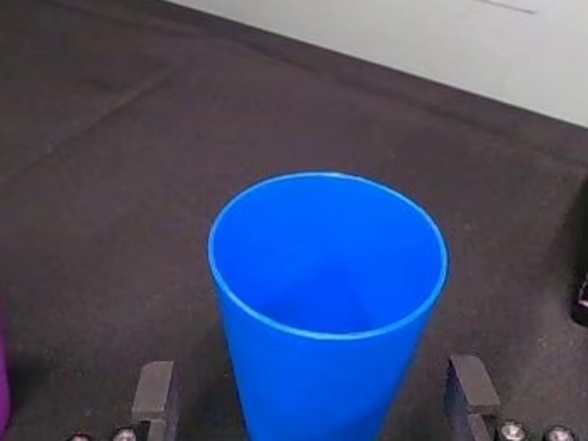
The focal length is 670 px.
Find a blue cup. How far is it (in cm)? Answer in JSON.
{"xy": [327, 263], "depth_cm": 21.9}
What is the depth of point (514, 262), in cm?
29.0
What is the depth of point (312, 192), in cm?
20.5
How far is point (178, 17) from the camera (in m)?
0.48
